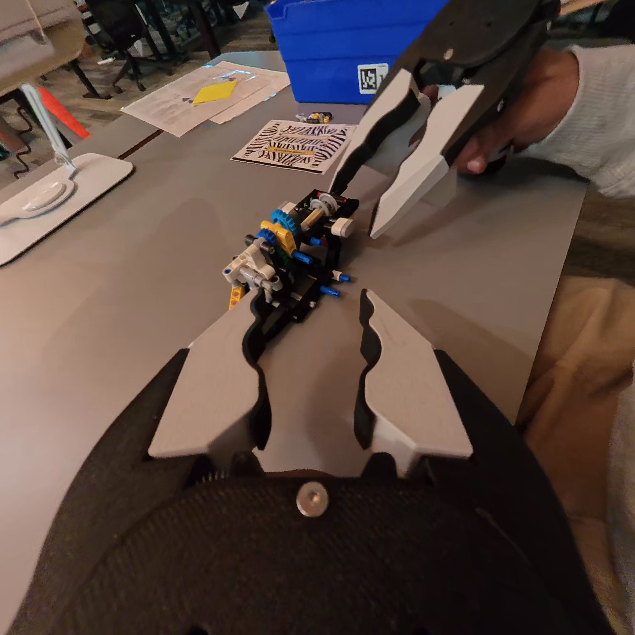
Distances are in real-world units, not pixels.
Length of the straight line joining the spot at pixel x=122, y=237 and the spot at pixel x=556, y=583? About 39.8 centimeters
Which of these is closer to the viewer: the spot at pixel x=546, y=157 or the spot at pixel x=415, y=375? The spot at pixel x=415, y=375
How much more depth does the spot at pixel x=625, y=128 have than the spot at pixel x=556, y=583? About 13.4 centimeters
